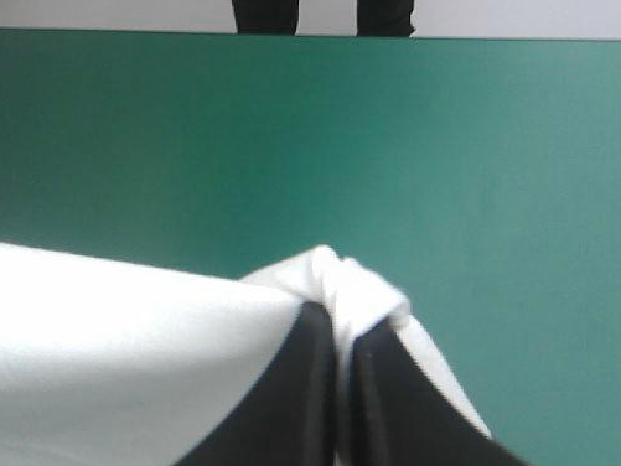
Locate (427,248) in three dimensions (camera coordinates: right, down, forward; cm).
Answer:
(9.2, 1.2, 48.5)

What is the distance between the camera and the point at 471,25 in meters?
1.478

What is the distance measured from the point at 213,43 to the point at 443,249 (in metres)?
0.318

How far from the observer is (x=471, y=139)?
51.5 cm

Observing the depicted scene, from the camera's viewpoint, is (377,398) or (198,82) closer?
(377,398)

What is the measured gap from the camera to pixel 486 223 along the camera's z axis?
483 mm

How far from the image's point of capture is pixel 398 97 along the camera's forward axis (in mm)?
548

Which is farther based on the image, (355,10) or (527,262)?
(355,10)

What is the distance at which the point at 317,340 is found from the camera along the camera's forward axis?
0.102 meters

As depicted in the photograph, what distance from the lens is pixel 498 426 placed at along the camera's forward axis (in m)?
0.423

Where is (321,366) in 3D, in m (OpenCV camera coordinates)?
(0.002, 0.020, 0.094)

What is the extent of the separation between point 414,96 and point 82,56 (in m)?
0.353

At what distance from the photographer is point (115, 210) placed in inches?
21.79

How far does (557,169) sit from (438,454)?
0.464 metres

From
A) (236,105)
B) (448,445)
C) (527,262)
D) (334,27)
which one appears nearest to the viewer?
(448,445)

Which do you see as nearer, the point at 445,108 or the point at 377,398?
the point at 377,398

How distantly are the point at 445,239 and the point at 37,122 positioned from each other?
1.367 feet

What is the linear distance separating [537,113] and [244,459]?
0.503 m

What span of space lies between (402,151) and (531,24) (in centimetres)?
111.5

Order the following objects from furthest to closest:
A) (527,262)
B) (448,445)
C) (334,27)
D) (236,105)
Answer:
(334,27) > (236,105) > (527,262) > (448,445)

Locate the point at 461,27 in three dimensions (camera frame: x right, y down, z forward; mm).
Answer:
(376, -510, 1483)

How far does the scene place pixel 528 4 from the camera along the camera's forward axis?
146.5 centimetres

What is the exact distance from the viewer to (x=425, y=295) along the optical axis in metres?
0.470
